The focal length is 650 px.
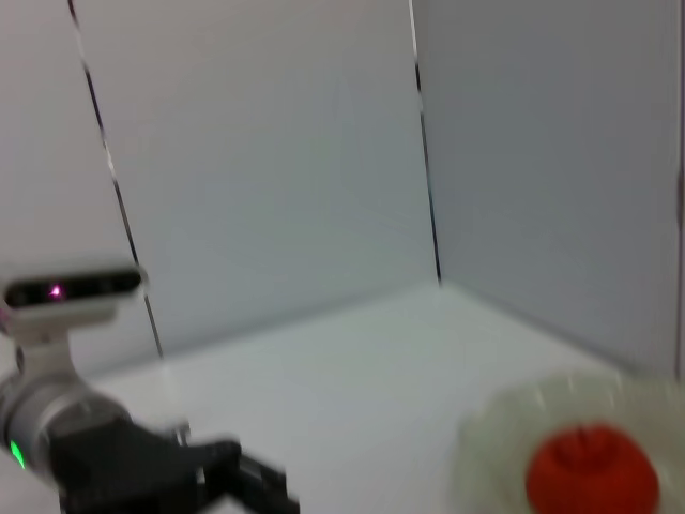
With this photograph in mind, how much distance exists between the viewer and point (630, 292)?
0.63m

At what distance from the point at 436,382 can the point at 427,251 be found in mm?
337

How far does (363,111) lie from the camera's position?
2.806 ft

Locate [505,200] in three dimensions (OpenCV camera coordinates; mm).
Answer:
(184, -68, 766)

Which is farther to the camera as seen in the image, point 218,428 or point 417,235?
point 417,235

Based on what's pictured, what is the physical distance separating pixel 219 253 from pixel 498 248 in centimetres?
35.8

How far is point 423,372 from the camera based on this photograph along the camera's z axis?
0.67 metres

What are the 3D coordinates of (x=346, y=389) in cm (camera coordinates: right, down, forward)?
(-0.4, 13.2, 65.6)

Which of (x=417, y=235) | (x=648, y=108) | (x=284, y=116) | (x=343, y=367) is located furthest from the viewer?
(x=417, y=235)

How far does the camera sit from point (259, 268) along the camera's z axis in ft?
2.87

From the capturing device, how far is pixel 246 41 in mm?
781

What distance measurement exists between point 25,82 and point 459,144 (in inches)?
19.96

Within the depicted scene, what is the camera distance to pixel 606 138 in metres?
0.60

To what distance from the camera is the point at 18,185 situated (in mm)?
743

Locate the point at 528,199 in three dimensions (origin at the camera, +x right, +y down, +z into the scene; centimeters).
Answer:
(19.9, -6.6, 72.7)

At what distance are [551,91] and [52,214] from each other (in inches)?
22.50

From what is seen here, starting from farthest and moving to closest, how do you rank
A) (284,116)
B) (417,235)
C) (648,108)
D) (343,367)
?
(417,235) → (284,116) → (343,367) → (648,108)

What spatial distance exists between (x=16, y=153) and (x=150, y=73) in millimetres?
174

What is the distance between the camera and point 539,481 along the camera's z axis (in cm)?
45.1

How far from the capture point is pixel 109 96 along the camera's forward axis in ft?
2.46

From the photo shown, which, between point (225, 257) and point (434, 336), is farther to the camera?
point (225, 257)

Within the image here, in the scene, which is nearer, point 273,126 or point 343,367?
point 343,367

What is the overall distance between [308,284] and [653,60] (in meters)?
0.52
